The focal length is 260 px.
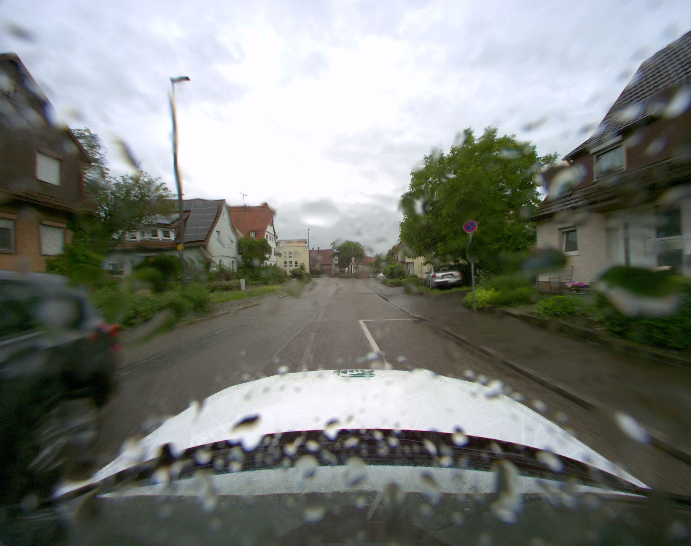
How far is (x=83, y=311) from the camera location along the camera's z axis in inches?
90.0

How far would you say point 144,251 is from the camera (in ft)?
69.7

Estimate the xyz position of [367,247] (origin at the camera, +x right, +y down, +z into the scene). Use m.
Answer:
(3.93, -5.58, 59.82)

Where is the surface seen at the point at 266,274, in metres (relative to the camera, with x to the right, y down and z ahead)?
(-9.73, 0.30, 29.87)

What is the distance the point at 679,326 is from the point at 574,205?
6.33m

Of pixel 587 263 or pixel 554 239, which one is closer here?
pixel 587 263

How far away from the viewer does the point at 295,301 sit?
14614mm

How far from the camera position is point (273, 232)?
4605 cm

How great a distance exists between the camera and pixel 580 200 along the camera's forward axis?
27.9 feet

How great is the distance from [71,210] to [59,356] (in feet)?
40.7

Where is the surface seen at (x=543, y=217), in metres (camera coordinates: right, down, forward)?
(7.26, -2.01, 9.68)

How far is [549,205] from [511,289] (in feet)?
13.7

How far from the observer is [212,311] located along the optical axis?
31.5ft

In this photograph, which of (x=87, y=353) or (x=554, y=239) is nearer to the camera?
(x=87, y=353)

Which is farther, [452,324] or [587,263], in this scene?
[587,263]

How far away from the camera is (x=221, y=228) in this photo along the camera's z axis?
81.4ft

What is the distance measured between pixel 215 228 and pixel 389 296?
17.2 m

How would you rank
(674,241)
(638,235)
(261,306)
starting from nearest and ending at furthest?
1. (674,241)
2. (638,235)
3. (261,306)

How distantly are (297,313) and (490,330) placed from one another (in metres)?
6.79

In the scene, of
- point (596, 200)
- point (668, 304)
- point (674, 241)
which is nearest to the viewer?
point (668, 304)

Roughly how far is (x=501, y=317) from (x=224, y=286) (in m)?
19.6

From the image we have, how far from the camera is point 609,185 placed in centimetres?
796

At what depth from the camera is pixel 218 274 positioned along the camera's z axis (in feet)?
71.2
